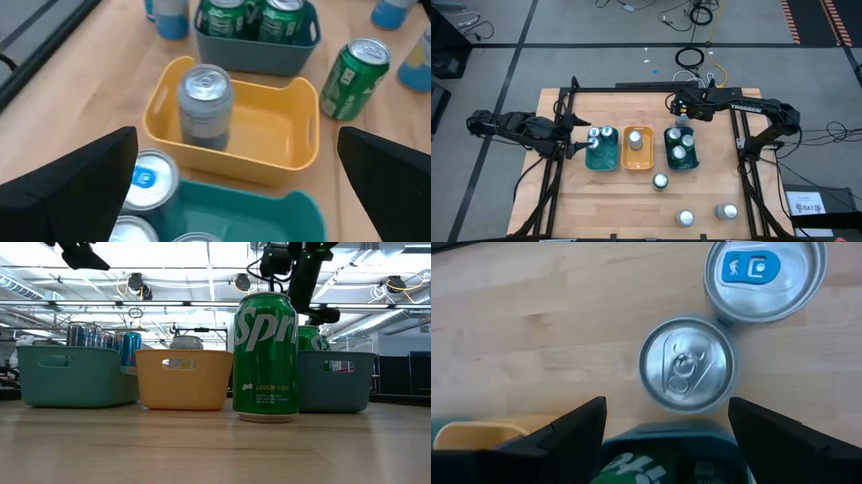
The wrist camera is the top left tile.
Q: Must the jaws be moved left so they line up with the dark-green tray near (264, 220)? True or false?
A: False
Q: How far forward until the jaws are level with the dark-green tray near (264, 220)? Answer in a sentence.
A: The fingertips would come level with the dark-green tray near (264, 220) after a forward move of 167 millimeters.
Q: Per the end effector's camera, does it need to go up or down to point at the dark-green tray near (264, 220)? Answer in a sentence.
A: In this camera frame, the fingers aim at the dark-green tray near (264, 220) once they move down.
